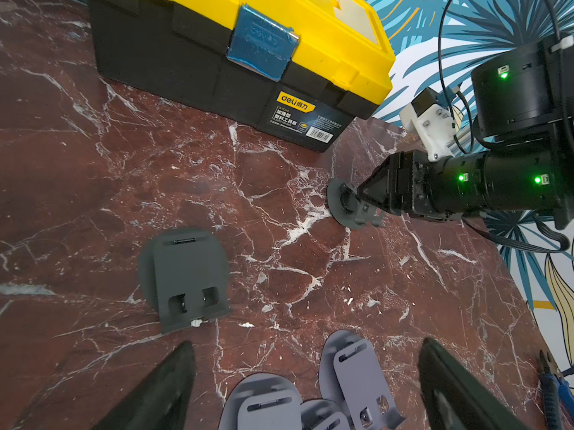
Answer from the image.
The dark folded stand at (183,276) - right of the hand or not? Answer: No.
Teleop check — nudging the hand 8 centimeters forward, would it still be short of the dark folded stand at (183,276)? Answer: Yes.
